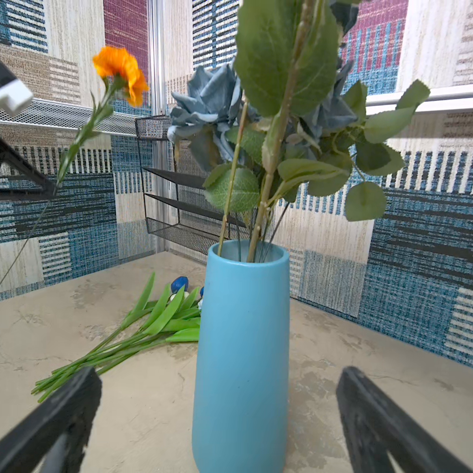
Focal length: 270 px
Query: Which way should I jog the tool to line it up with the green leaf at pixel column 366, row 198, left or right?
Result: Right.
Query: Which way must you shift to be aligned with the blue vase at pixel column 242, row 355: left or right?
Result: Right.
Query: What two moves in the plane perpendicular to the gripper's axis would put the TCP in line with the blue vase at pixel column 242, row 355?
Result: 2.1 centimetres to the right, 9.3 centimetres down.
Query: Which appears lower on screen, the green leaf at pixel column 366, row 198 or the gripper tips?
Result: The gripper tips.
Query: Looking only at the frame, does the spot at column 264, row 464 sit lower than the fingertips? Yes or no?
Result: Yes.
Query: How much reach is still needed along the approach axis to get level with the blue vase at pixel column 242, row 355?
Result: Roughly 8.9 centimetres.
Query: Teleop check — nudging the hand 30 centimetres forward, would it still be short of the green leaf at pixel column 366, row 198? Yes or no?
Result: No.
